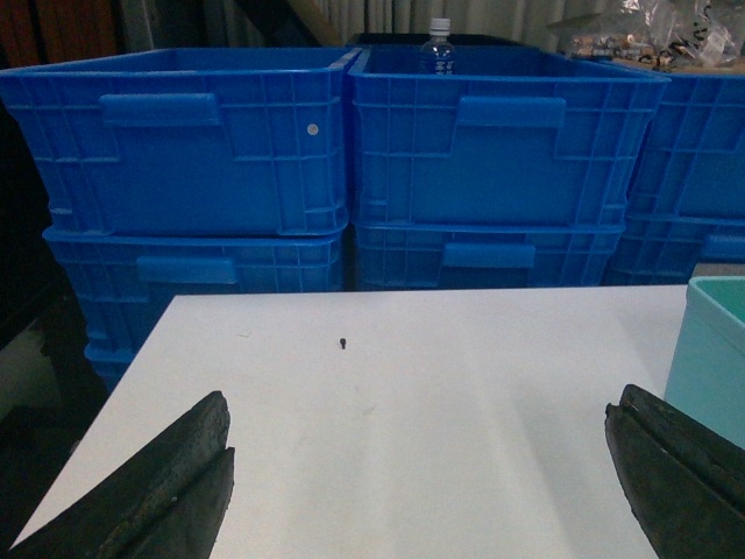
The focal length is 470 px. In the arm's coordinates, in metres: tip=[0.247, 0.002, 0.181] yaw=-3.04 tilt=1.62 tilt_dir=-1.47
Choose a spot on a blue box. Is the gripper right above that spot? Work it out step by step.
Blue box: at (417, 256)
Spot straight below the gripper: below the image
Error right in the image ≈ 0.024 m
Error up in the image ≈ 0.422 m
Image right, in the arm's axes = (cos(yaw), sin(yaw)) = (cos(-3.04), sin(-3.04)) = (-0.995, -0.101)
Image up, in the arm's axes = (-sin(yaw), cos(yaw)) = (0.101, -0.995)
Move = error right · image right + error up · image up = 0.024 · (-0.995, -0.101) + 0.422 · (0.101, -0.995) = (0.019, -0.422) m
New position = tip + move = (0.247, 0.002) + (0.019, -0.422) = (0.266, -0.420) m
Distance to move = √(0.019² + (-0.422)²) = 0.422 m
Lined up (within 0.02 m)? 0.422 ≥ 0.02, so no
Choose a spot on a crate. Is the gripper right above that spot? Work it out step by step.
Crate: at (175, 142)
Spot straight below the gripper: below the image
Error right in the image ≈ -0.203 m
Error up in the image ≈ 0.375 m
Image right, in the arm's axes = (cos(yaw), sin(yaw)) = (cos(-3.04), sin(-3.04)) = (-0.995, -0.101)
Image up, in the arm's axes = (-sin(yaw), cos(yaw)) = (0.101, -0.995)
Move = error right · image right + error up · image up = -0.203 · (-0.995, -0.101) + 0.375 · (0.101, -0.995) = (0.240, -0.353) m
New position = tip + move = (0.247, 0.002) + (0.240, -0.353) = (0.487, -0.351) m
Distance to move = √(0.240² + (-0.353)²) = 0.427 m
Lined up (within 0.02 m)? 0.427 ≥ 0.02, so no
